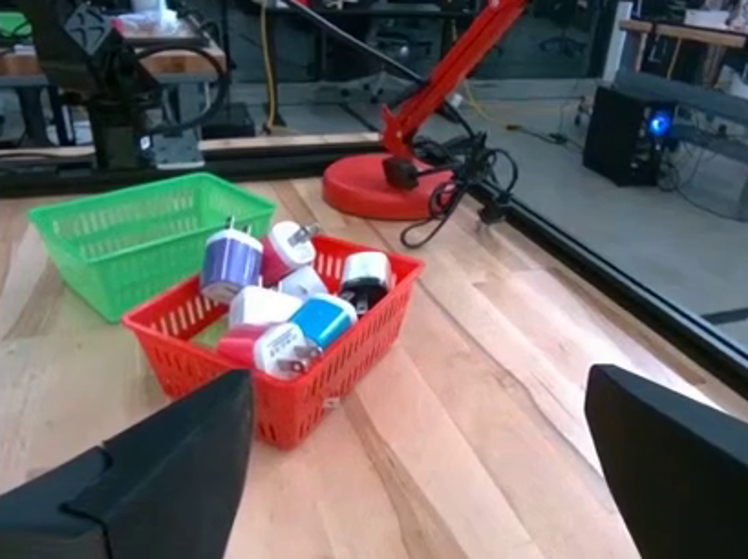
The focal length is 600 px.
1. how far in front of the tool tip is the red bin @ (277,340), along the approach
Around 0.164m forward.
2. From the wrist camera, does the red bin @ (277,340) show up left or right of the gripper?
Left.
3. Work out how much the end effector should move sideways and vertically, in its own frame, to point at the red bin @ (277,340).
The gripper should go 0.061m left and 0.061m down.
